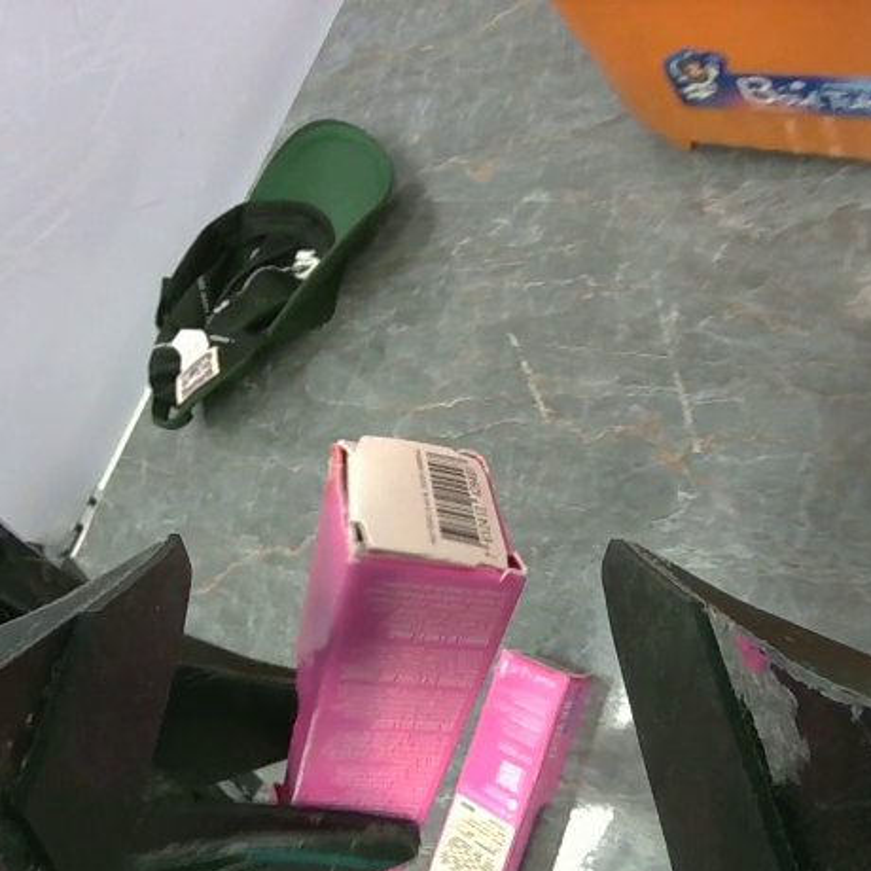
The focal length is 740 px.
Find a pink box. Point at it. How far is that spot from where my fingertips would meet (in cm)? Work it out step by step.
Where the fingertips would meet: pixel (395, 559), depth ≈ 14.9 cm
Pink box: pixel (529, 720), depth ≈ 35.5 cm
Ahead = object depth − fingertip depth = 35.5 − 14.9 = 20.6 cm
Right of the fingertips ≈ 6.1 cm
Down from the fingertips ≈ 10.6 cm
Total distance = √(ahead² + right² + down²) = √(20.6² + 6.1² + 10.6²) = 24.0 cm
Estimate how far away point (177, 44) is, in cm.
67.0
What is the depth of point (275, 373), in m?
0.590
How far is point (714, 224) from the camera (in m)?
0.403
